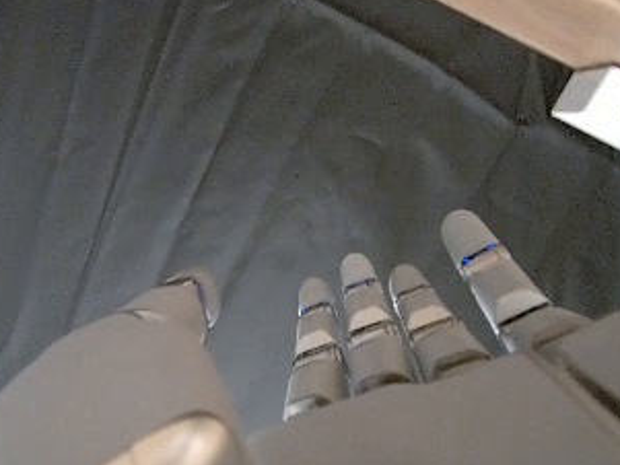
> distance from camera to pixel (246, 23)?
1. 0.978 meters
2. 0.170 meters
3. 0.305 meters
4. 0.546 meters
4. 0.546 meters
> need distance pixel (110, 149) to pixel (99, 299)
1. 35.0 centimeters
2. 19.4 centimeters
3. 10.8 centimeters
2. 19.4 centimeters
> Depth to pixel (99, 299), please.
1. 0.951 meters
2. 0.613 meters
2. 0.613 meters
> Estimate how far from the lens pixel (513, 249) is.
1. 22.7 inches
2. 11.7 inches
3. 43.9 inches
1. 22.7 inches
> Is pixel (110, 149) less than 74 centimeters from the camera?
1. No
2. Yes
2. Yes
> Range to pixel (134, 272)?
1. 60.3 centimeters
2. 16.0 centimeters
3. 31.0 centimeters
1. 60.3 centimeters
